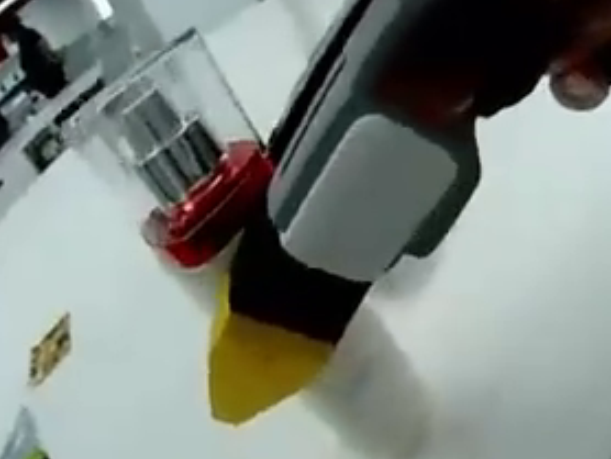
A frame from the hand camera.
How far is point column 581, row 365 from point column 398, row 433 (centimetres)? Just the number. 8.1
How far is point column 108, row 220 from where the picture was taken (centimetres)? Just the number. 51.8
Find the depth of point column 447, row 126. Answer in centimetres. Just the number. 7.4
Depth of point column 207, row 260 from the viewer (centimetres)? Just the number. 11.5
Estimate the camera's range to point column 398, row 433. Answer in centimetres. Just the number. 16.7
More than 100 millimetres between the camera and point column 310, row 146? no
